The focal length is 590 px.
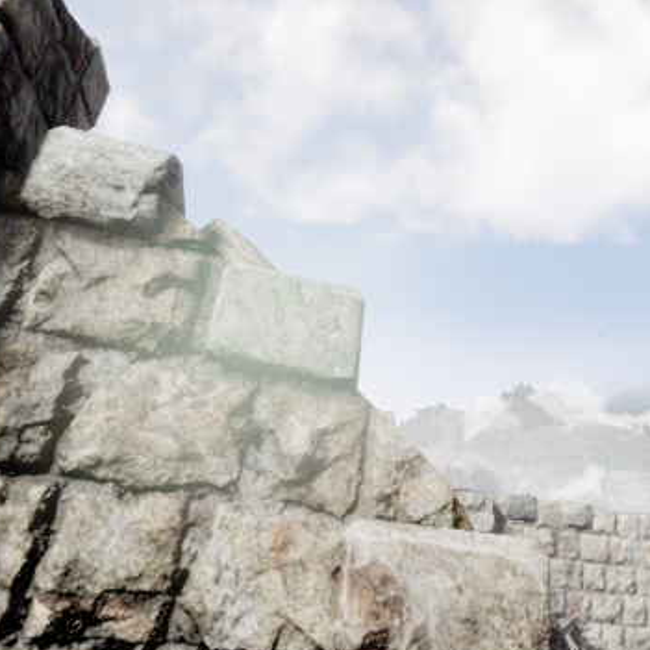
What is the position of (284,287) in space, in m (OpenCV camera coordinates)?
(-0.14, -0.15, 2.29)

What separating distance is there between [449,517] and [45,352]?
1481 mm

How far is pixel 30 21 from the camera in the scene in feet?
8.05

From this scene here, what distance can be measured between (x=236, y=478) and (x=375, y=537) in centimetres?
50

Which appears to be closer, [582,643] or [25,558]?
[25,558]

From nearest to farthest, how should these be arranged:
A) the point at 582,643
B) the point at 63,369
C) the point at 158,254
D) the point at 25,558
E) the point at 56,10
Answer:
the point at 25,558
the point at 63,369
the point at 158,254
the point at 56,10
the point at 582,643

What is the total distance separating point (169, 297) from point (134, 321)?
0.14 metres

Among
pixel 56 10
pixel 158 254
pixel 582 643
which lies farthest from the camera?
pixel 582 643

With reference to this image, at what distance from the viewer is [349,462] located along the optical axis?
7.29 feet

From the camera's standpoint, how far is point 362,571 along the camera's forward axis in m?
2.08

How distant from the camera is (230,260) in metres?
2.47

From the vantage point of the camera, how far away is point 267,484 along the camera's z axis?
85.2 inches

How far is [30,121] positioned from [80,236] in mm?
831

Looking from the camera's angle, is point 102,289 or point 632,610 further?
point 632,610

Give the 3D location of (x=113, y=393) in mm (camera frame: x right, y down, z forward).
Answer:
(-673, 198, 2166)

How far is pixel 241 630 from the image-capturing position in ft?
6.73

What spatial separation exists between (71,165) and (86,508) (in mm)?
1174

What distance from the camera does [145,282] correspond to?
2275 mm

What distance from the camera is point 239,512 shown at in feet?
6.99

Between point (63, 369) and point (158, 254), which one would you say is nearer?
point (63, 369)

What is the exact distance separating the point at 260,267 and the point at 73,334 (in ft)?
2.15

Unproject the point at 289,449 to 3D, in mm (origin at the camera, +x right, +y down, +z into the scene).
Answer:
(-102, 405, 2203)

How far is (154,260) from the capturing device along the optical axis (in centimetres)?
230
